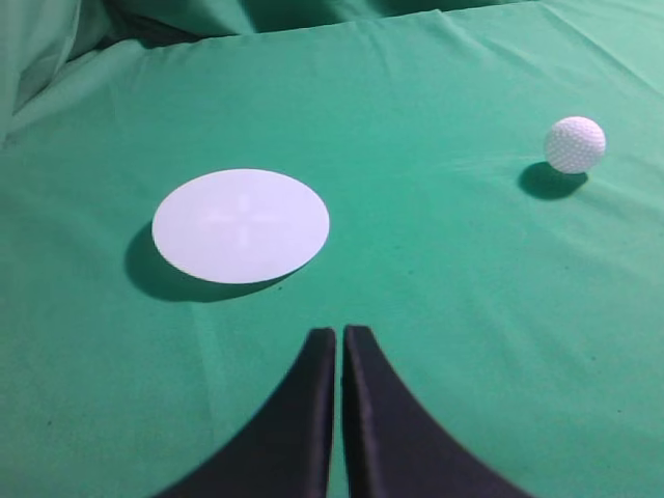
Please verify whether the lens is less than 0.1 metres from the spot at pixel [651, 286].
No
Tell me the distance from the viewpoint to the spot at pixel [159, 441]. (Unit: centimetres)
It's 24.2 centimetres away.
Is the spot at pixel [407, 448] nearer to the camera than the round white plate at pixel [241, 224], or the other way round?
The spot at pixel [407, 448] is closer.
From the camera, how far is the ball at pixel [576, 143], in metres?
Roughly 0.352 metres.
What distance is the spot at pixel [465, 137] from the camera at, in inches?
Roughly 16.9 inches.
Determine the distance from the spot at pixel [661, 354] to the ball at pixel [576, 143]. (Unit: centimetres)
They're about 15.4 centimetres apart.
